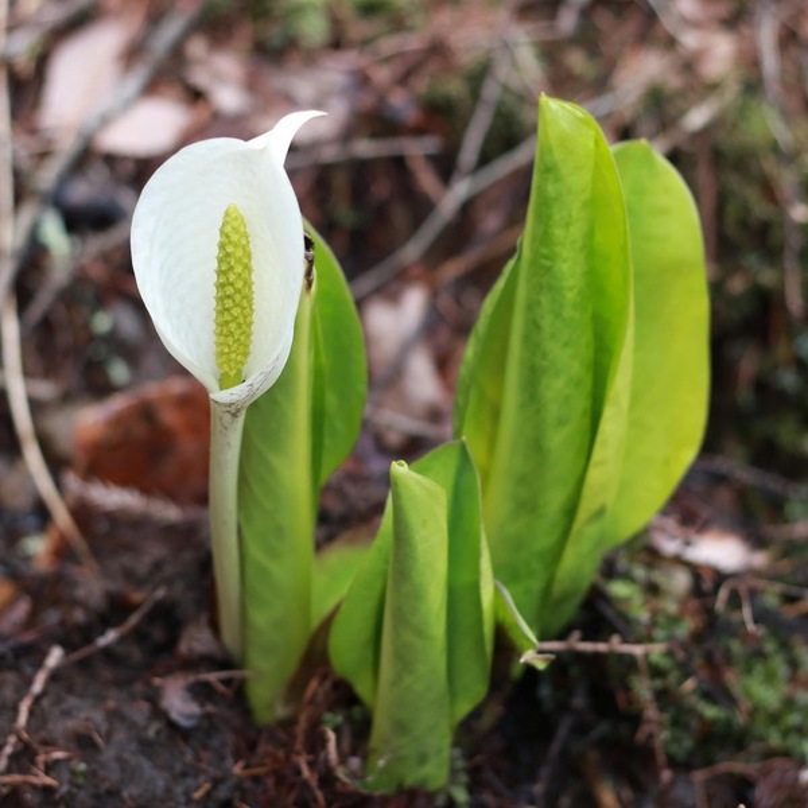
**I need to know which is larger in reality, the plant stem or the skunk cabbage plant near x=225, y=298.**
the skunk cabbage plant

**teleop here, will the broad green leaf near x=548, y=356 fit between the pads at 1 inch open? Write 1 for yes and 0 for no.**
0

**Roughly how long would you say the broad green leaf near x=548, y=356 is? I need it in inches. Roughly is fine.**
around 7 inches

